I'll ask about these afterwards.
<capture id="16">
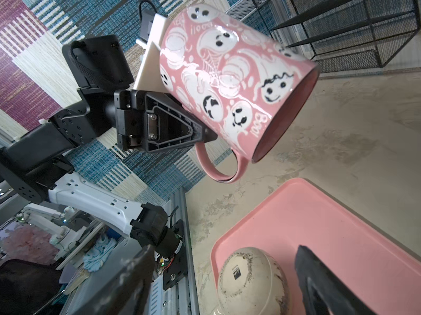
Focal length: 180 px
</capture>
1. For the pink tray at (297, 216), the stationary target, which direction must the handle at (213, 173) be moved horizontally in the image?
right
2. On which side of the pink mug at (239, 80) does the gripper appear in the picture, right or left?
left
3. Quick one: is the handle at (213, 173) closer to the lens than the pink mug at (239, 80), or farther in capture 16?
farther
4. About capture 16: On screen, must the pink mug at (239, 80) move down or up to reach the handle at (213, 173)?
down
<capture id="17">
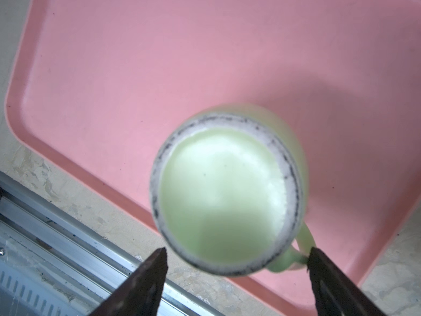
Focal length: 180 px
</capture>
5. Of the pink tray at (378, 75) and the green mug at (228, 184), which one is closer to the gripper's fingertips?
green mug
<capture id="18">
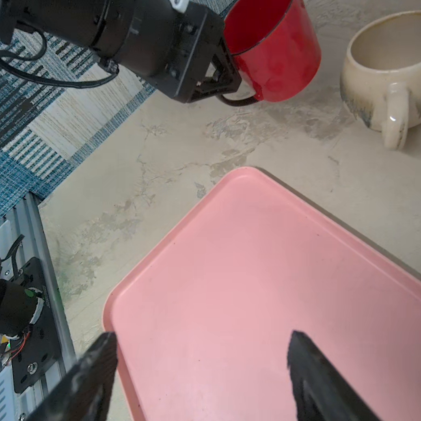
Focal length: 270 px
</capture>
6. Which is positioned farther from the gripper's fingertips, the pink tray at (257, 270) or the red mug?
red mug
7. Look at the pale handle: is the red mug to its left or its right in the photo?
left
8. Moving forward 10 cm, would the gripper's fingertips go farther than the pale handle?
no
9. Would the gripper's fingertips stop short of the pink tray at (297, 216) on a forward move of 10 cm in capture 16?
yes
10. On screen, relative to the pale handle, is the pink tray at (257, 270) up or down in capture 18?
down
